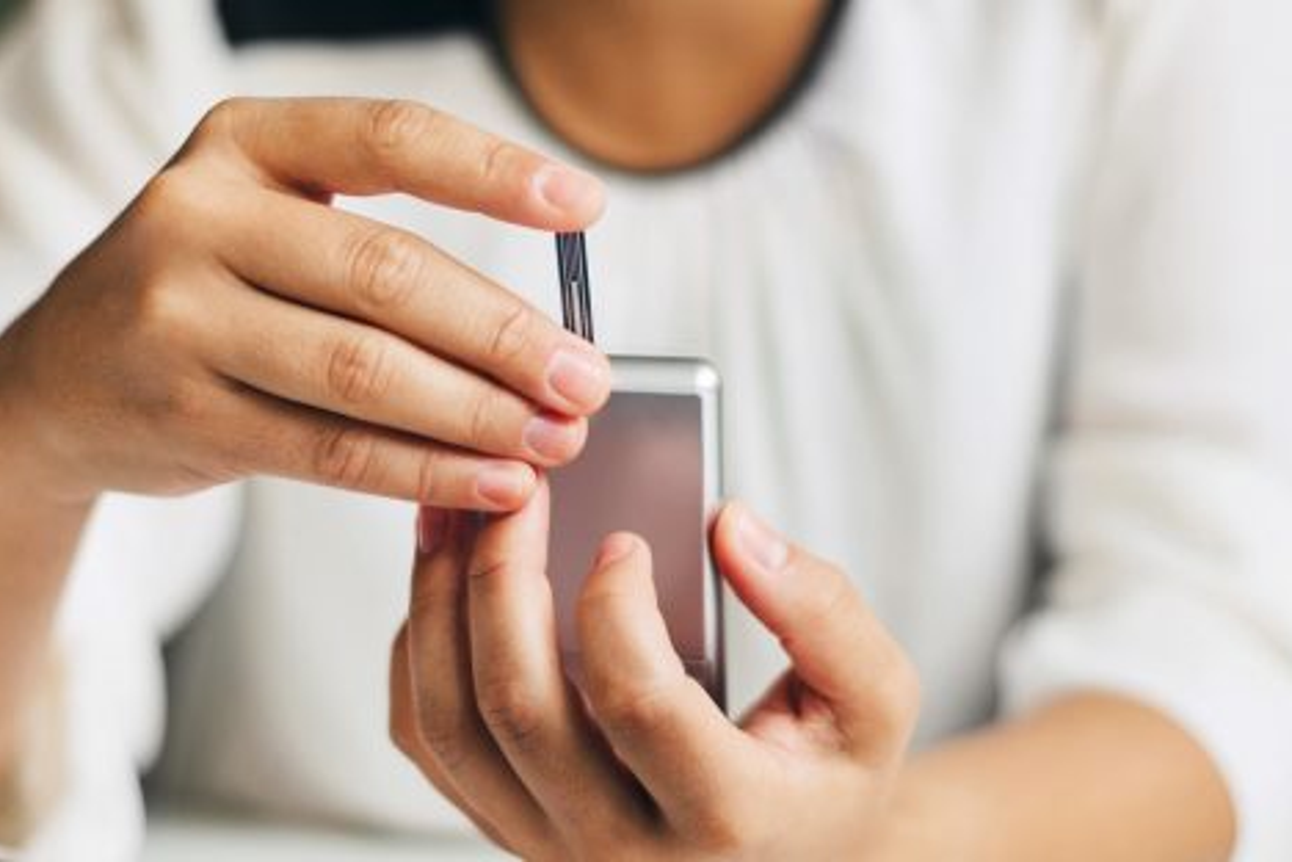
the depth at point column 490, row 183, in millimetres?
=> around 555 millimetres
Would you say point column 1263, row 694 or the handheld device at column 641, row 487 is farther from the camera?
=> point column 1263, row 694
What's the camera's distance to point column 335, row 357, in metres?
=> around 0.574 metres
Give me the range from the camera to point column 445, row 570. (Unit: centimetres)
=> around 61.0 centimetres
